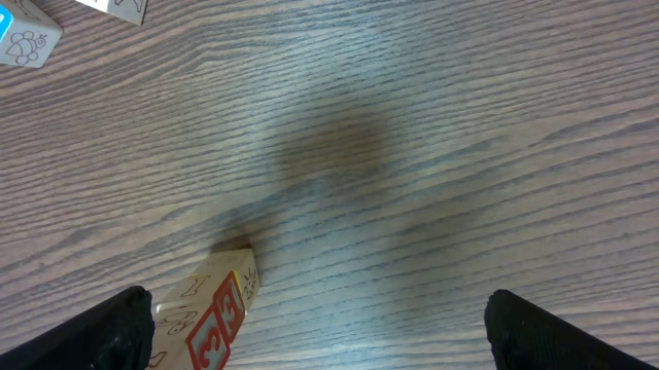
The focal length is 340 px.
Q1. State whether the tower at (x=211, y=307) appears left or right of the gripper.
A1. left

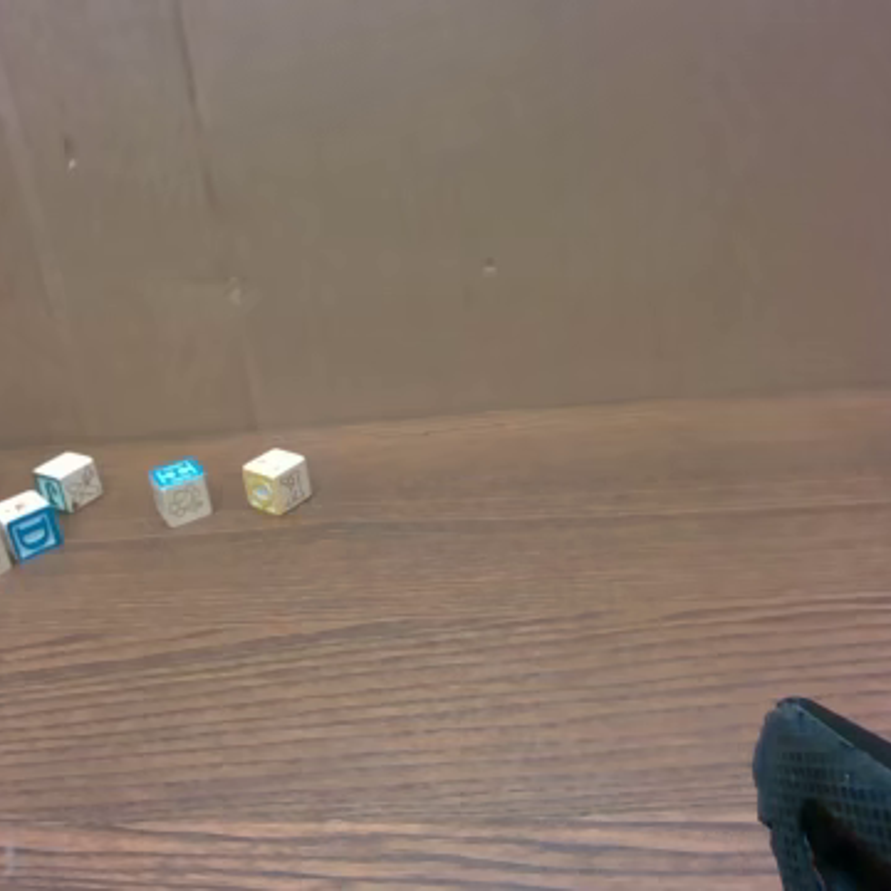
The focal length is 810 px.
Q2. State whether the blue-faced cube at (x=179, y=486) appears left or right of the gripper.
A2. left

